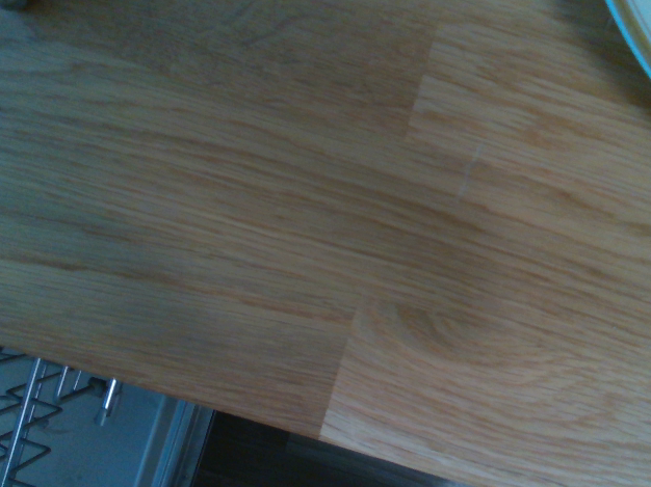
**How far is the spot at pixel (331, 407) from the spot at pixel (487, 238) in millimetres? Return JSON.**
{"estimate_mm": 80}

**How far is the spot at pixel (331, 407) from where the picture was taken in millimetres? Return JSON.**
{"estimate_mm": 220}

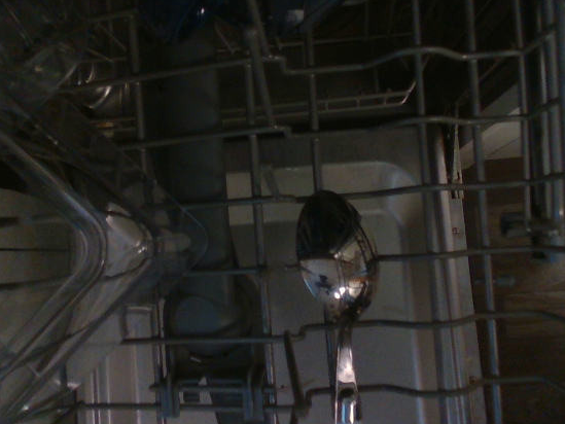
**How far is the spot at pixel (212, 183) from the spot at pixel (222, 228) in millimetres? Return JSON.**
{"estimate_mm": 22}

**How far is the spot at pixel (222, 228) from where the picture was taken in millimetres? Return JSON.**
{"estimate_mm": 293}

